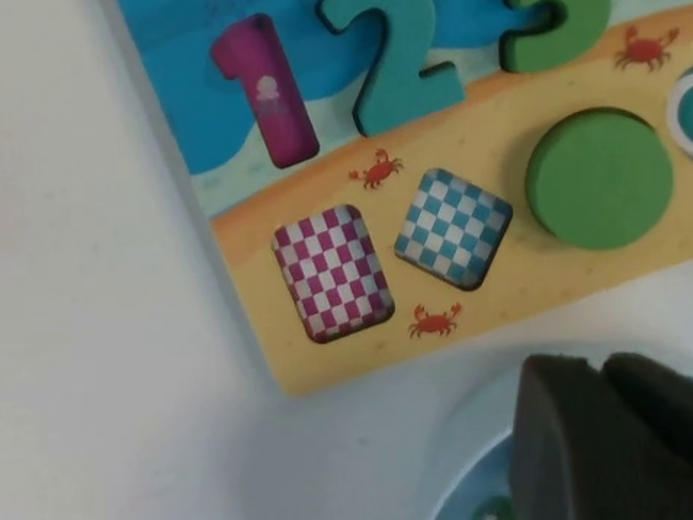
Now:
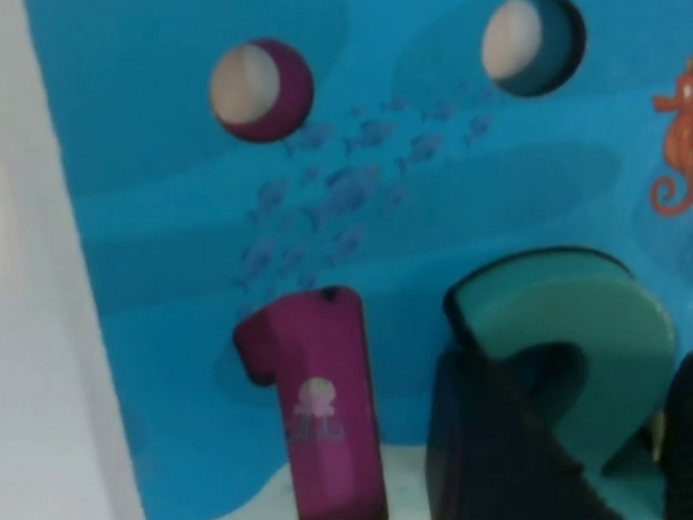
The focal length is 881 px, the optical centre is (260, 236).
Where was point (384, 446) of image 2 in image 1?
[306, 103]
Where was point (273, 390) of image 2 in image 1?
[238, 81]
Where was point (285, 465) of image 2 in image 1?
[255, 123]
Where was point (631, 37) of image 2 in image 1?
out of view
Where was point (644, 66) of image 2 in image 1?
out of view
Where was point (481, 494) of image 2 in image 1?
on the gripper
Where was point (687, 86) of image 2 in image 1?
out of view
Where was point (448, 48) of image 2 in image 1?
out of view
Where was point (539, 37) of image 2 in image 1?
out of view
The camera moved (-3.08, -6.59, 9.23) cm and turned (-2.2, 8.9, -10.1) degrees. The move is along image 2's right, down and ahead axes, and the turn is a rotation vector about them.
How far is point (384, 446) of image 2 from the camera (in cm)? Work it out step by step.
In image 1: (306, 103)
Lens distortion: small
With the camera's turn undone = (306, 103) rotated by (2.2, -8.9, 10.1) degrees = (195, 66)
Disparity in y = 66 − 446 = -380 px
Pixels from centre = 66 − 236 = -170 px
Depth = (focal length × move down − pixels from centre × move ahead) / disparity = (881 × (-6.59) − (-170) × 9.23) / (-380) = (-5805.79 − (-1569.1)) / (-380) = -4236.69 / (-380) = 11.1 cm
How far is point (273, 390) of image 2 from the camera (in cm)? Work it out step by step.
In image 1: (238, 81)
Lens distortion: small
With the camera's turn undone = (238, 81) rotated by (2.2, -8.9, 10.1) degrees = (131, 30)
Disparity in y = 30 − 390 = -360 px
Pixels from centre = 30 − 236 = -206 px
Depth = (focal length × move down − pixels from centre × move ahead) / disparity = (881 × (-6.59) − (-206) × 9.23) / (-360) = (-5805.79 − (-1901.38)) / (-360) = -3904.41 / (-360) = 10.8 cm
